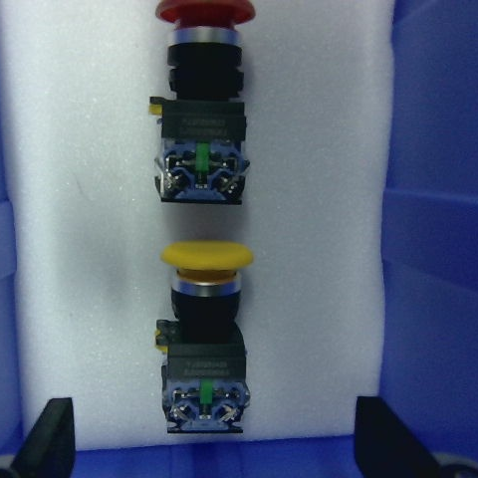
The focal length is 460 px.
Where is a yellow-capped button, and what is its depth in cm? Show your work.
Position in the image: (187, 254)
Opposite edges: (161, 255), (252, 255)
Size in pixels = 252 - 161 = 91 px
Actual size ≈ 3.9 cm
Distance = focal length * actual size / size in pixels = 460 * 3.9 / 91 = 19.7 cm
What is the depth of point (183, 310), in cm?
19.0
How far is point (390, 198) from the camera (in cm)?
20.1
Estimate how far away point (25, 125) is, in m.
0.202
